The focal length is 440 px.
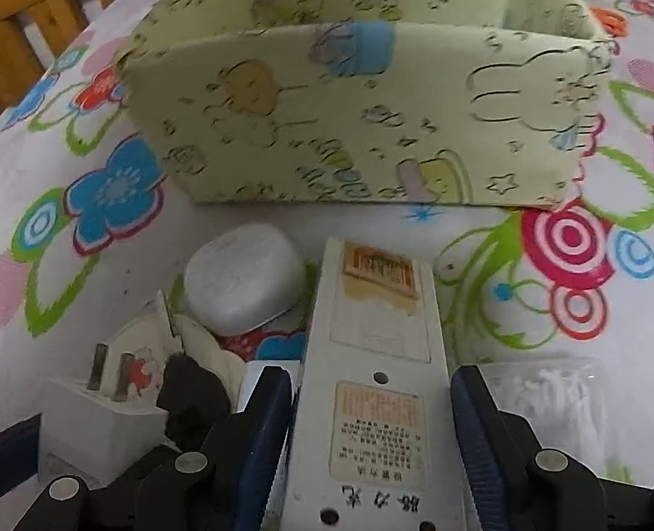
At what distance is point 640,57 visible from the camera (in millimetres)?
261

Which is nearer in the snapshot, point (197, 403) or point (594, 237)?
point (197, 403)

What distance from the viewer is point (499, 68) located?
0.132m

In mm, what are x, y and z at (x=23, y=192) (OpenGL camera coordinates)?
(-232, 54, -269)

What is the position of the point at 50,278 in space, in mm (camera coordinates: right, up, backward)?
(-164, -8, -221)

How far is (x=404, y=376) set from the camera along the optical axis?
0.393 ft

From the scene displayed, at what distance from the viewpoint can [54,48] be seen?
602 millimetres

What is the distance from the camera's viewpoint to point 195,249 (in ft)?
0.705

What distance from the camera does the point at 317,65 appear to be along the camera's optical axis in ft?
0.462

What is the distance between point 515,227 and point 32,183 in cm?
32.7

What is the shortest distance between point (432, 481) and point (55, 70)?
1.631ft

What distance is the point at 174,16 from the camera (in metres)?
0.177

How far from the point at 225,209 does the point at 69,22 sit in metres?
0.628

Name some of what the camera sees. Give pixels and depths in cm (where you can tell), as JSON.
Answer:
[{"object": "clear packet", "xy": [545, 400]}, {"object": "yellow cartoon-print fabric box", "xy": [360, 116], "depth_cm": 16.0}, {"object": "long white remote control", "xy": [374, 407], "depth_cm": 10.9}, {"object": "round white case", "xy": [243, 286], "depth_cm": 17.8}]

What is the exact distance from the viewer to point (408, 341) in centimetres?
13.2

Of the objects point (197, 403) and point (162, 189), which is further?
point (162, 189)

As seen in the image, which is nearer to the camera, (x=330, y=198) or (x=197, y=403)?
(x=197, y=403)

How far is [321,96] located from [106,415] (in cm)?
12.9
